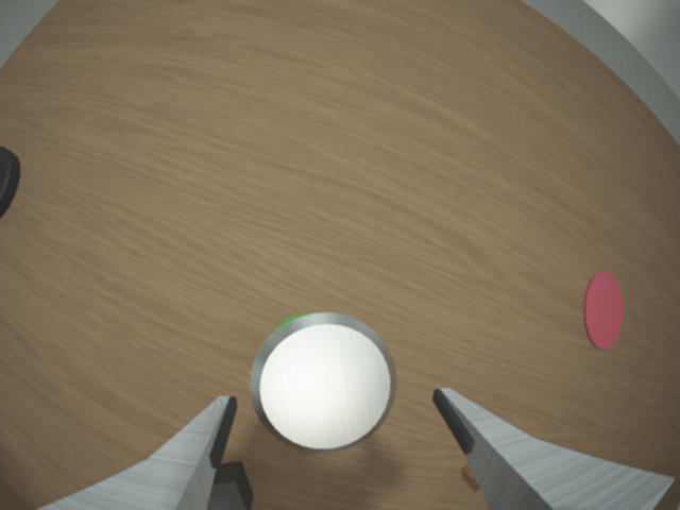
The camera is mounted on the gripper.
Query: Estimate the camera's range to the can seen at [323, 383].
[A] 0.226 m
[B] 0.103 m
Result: [B]
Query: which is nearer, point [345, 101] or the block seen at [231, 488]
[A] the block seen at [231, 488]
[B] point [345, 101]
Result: [A]
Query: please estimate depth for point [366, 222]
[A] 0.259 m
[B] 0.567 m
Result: [A]
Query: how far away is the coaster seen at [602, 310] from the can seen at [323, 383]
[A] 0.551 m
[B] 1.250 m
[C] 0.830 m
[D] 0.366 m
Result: [D]
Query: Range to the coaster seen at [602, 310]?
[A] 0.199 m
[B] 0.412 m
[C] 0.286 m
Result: [C]
